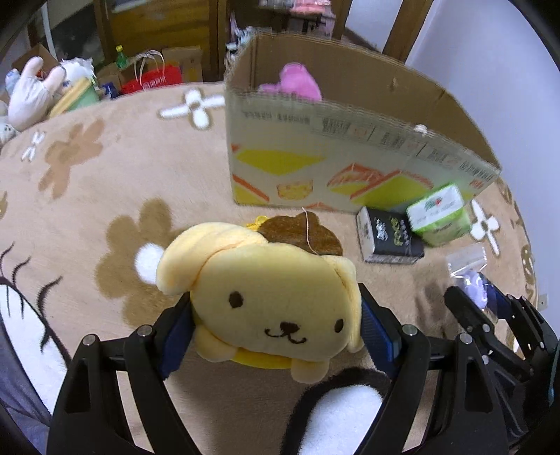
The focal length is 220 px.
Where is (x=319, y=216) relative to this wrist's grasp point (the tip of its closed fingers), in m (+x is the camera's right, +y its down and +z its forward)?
(0.038, -0.046, 0.059)

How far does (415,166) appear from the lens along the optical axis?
0.412ft

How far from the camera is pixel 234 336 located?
0.082 metres

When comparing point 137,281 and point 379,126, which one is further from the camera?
point 137,281

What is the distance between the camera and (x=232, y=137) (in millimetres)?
116

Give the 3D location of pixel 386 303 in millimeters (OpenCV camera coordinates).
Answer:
(94, 65, 162)

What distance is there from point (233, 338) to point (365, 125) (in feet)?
0.406

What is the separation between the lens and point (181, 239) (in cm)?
9.2

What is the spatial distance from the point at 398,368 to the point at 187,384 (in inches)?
5.69

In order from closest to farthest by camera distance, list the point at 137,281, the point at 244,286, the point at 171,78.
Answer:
the point at 244,286 → the point at 137,281 → the point at 171,78

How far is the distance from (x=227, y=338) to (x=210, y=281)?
26mm

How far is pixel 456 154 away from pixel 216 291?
6.68 inches

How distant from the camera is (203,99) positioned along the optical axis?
24.9cm

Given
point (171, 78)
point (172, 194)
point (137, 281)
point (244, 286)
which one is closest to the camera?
point (244, 286)

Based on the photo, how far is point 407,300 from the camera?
16.5 centimetres

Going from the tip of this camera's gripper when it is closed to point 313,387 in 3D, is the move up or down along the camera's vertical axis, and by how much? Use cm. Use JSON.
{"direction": "down", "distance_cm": 8.6}

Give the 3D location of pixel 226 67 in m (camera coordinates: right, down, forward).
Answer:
(-0.265, -0.839, 0.869)

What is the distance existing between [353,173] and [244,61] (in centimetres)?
11.6

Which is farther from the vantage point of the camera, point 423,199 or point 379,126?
point 423,199

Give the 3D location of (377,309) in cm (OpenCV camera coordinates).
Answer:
(4.5, 3.6, 8.5)

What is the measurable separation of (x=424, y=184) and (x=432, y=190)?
0.052ft

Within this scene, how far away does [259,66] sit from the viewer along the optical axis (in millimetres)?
183

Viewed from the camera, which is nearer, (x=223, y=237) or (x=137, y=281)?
(x=223, y=237)

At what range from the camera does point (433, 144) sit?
10.3 cm

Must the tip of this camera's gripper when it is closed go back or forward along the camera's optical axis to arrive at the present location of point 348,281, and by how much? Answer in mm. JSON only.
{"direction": "back", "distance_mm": 37}

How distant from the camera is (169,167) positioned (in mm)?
197

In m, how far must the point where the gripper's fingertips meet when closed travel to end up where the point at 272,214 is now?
0.073
